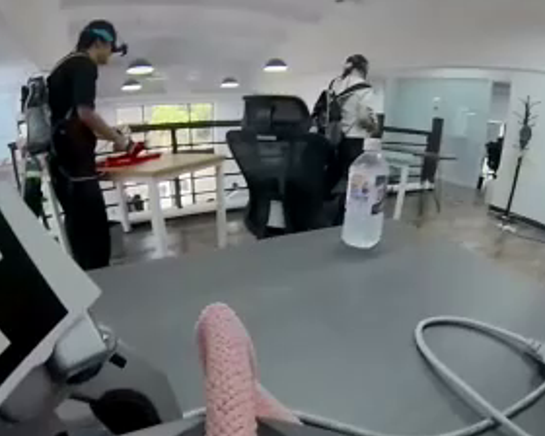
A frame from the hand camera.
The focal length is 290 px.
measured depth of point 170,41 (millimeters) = 4415
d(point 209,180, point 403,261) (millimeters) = 3199
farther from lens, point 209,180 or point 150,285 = point 209,180
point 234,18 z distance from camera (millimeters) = 4553
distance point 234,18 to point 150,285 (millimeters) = 5423
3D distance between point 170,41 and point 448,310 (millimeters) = 5410
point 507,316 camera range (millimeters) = 356
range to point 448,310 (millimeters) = 369
